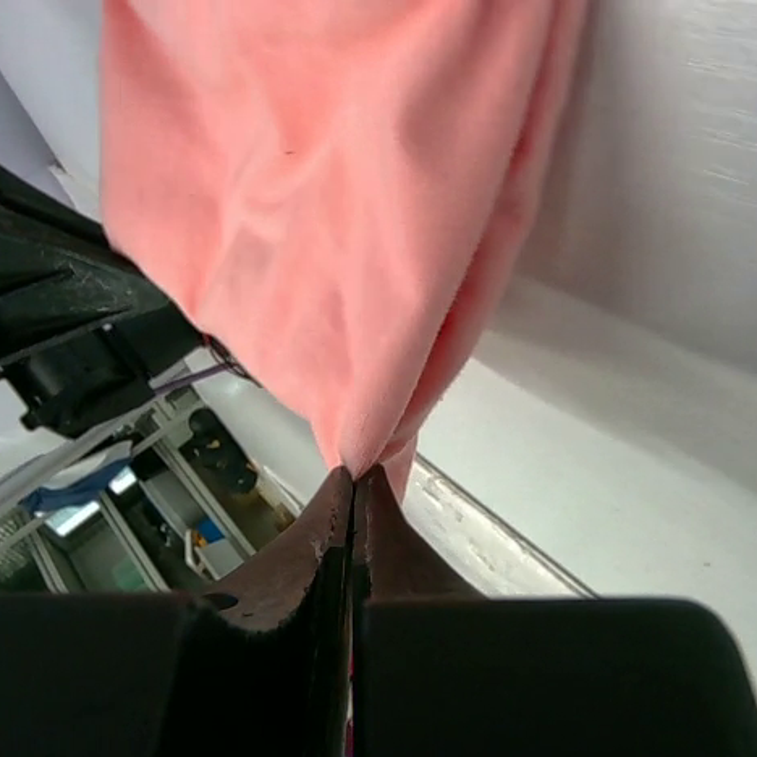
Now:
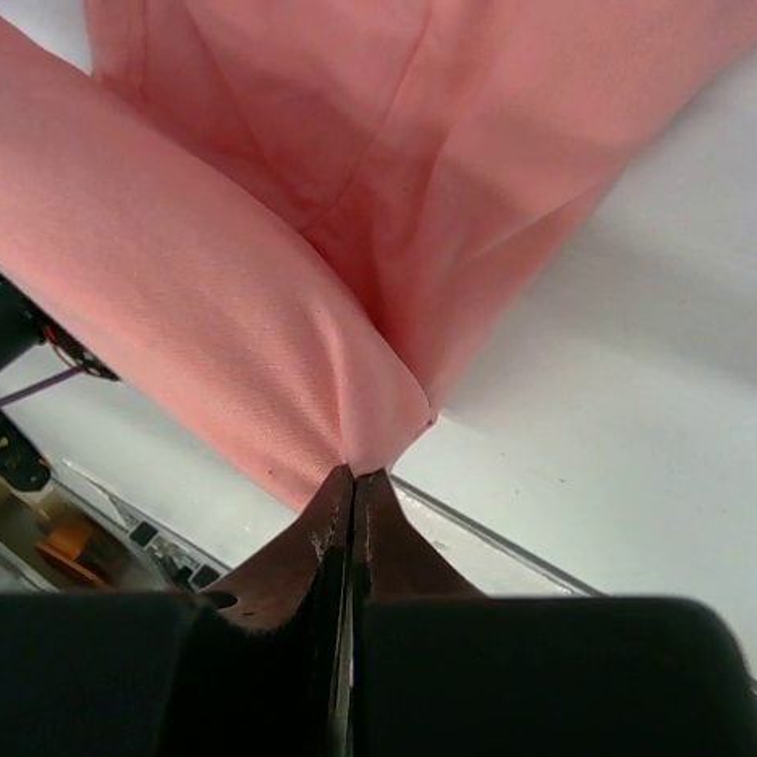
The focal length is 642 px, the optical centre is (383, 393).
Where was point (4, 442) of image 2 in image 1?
[215, 444]
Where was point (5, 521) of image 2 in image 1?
[251, 519]
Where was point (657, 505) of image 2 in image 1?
out of view
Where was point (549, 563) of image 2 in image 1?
hidden
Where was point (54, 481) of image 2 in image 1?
[261, 486]
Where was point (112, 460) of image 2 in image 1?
[292, 470]
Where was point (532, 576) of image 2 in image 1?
hidden
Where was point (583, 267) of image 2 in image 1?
[663, 180]
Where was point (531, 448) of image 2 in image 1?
[649, 505]
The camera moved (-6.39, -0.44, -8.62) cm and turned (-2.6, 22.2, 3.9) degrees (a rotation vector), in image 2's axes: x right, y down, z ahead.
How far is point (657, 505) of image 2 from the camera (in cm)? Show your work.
Match in image 1: out of view, so can't triangulate
Estimated depth ≈ 26.9 cm
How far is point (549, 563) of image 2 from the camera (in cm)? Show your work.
Match in image 1: hidden, so can't triangulate
Estimated depth ≈ 35.3 cm
